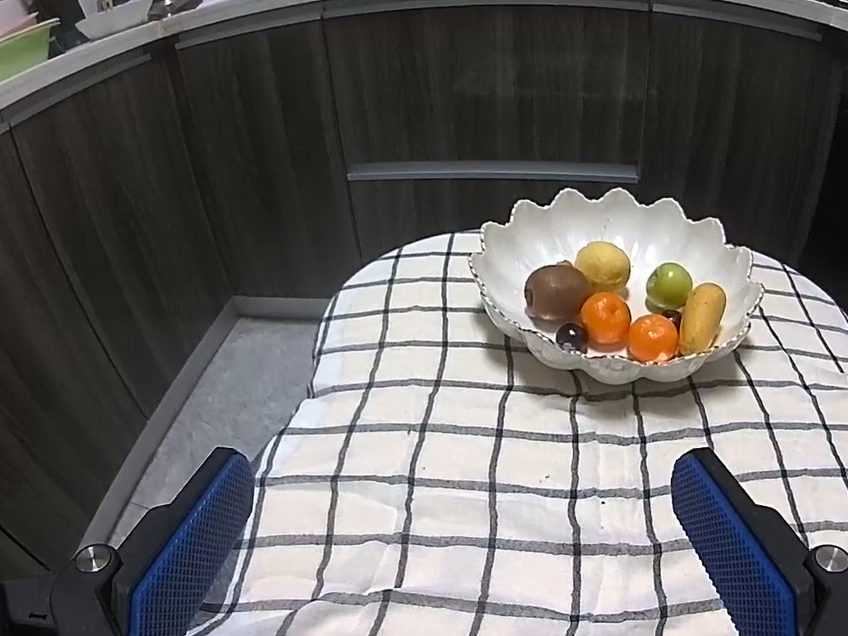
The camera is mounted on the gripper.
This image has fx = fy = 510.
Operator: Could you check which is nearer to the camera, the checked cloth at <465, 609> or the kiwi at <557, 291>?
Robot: The checked cloth is nearer.
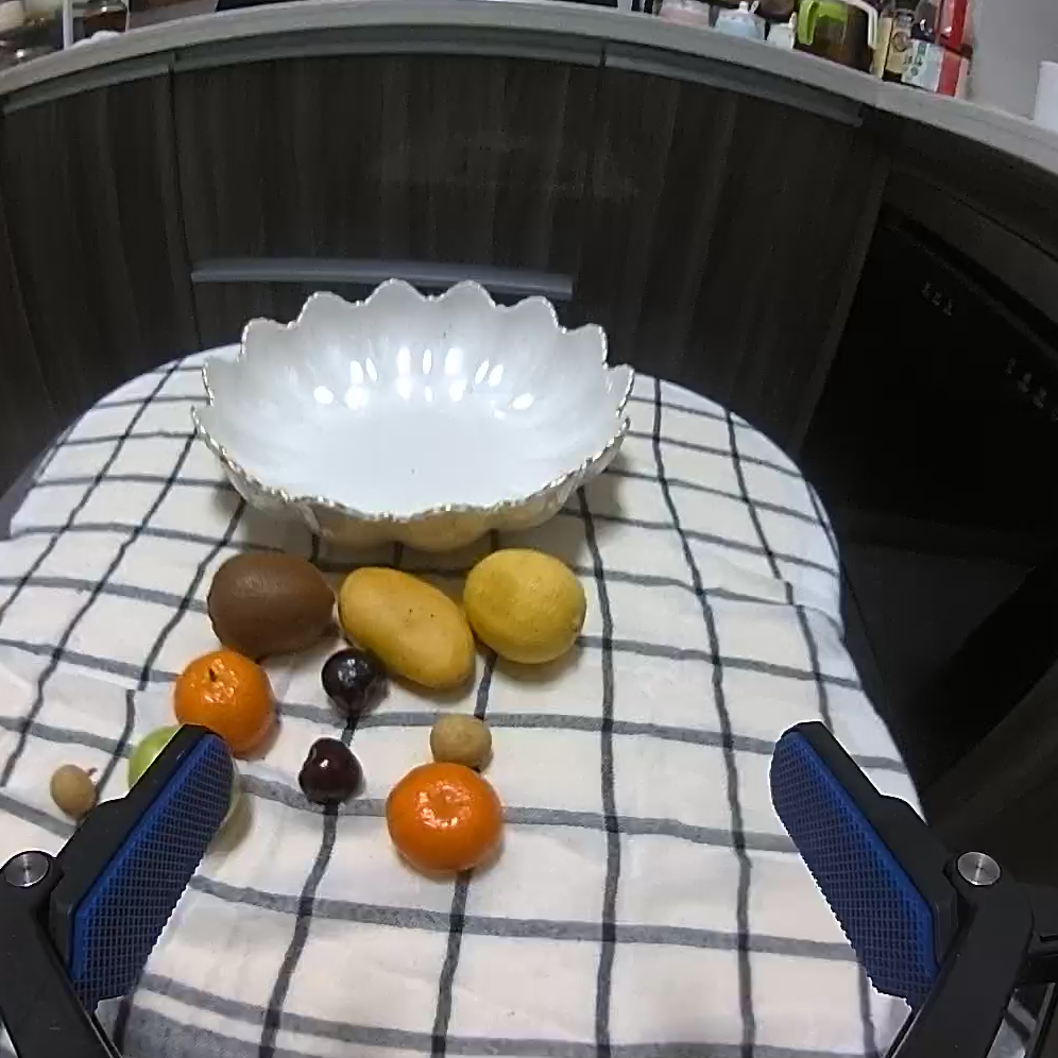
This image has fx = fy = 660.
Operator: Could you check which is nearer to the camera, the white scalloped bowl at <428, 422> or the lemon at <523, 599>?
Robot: The lemon is nearer.
